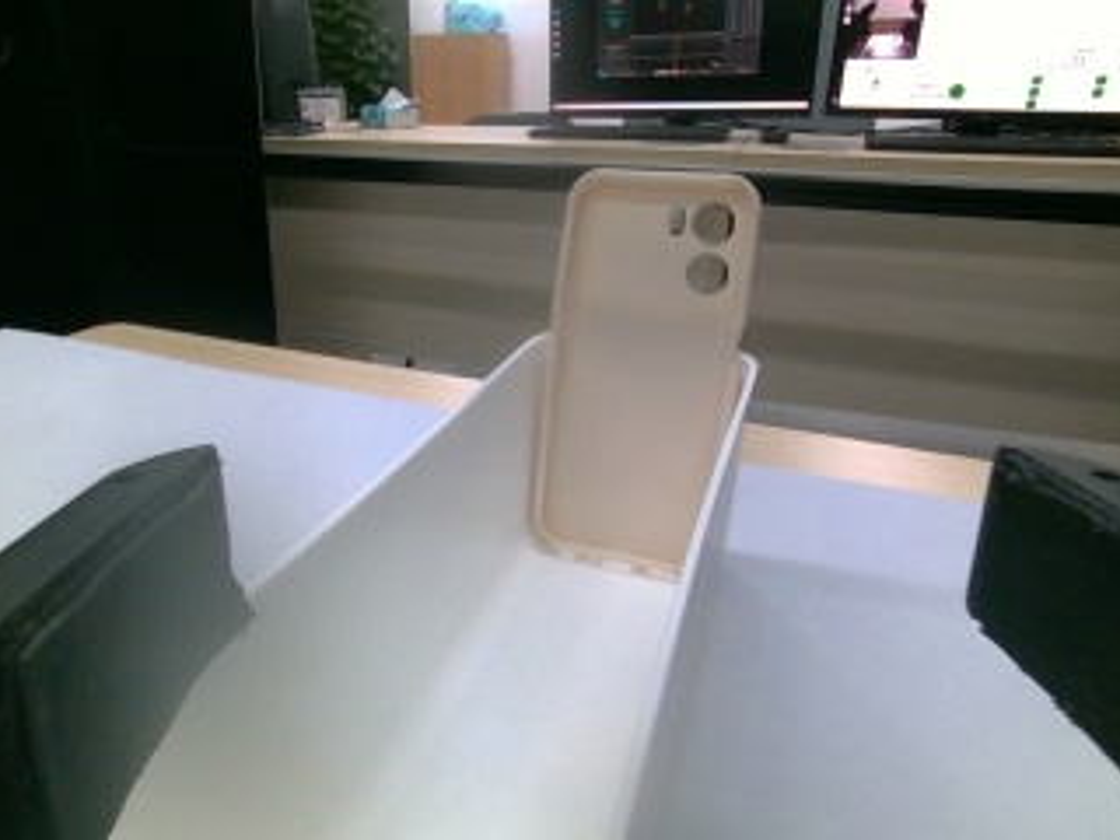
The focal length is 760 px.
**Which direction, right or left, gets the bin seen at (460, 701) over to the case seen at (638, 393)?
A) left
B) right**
B)

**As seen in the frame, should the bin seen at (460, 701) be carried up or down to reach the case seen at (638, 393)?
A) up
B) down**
A)

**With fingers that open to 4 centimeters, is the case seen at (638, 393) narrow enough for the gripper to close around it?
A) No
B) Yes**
A)

